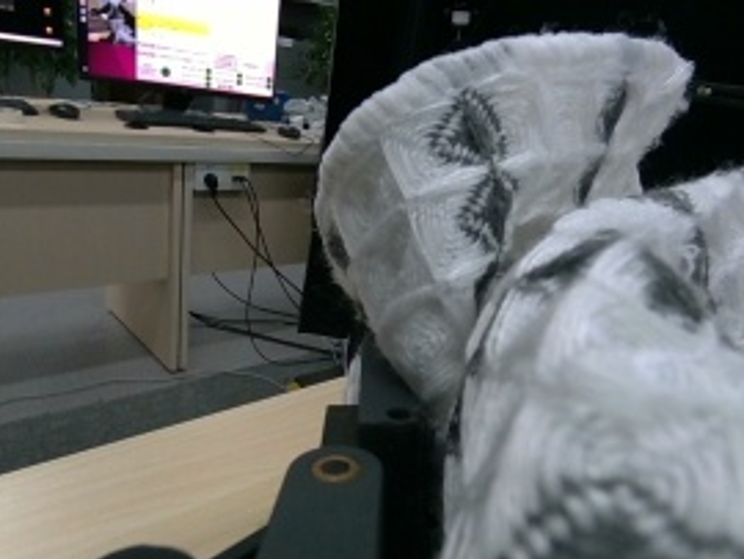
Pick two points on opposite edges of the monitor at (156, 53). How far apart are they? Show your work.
True size ≈ 57.5 cm
Edges: (81, 53), (274, 53)
Size in pixels = 274 - 81 = 193 px
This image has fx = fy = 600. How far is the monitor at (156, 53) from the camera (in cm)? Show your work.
Distance from the camera = focal length * true size / size in pixels = 600 * 57.5 / 193 = 178.8 cm
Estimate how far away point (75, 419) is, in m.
1.586
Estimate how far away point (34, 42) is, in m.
1.616
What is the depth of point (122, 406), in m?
1.679
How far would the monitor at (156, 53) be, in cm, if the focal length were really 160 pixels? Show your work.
Distance from the camera = focal length * true size / size in pixels = 160 * 57.5 / 193 = 47.7 cm
